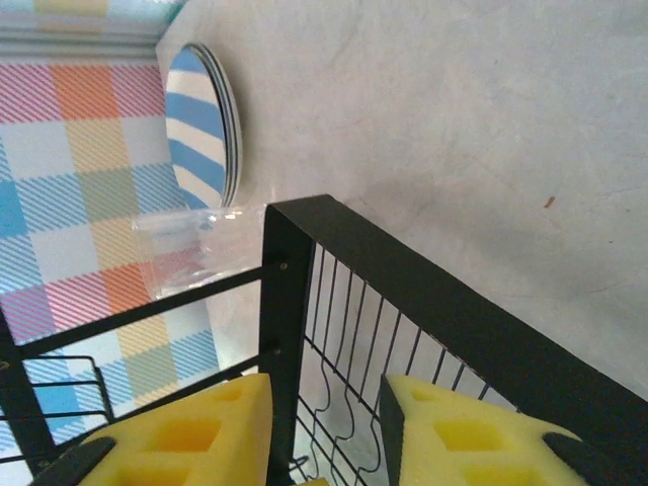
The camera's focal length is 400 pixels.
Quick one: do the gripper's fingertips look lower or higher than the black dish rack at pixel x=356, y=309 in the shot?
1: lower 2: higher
1: lower
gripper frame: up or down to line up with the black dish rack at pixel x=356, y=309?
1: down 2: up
1: down
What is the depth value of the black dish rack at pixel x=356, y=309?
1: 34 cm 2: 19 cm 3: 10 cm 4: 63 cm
1: 34 cm
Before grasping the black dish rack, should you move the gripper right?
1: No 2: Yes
2: Yes
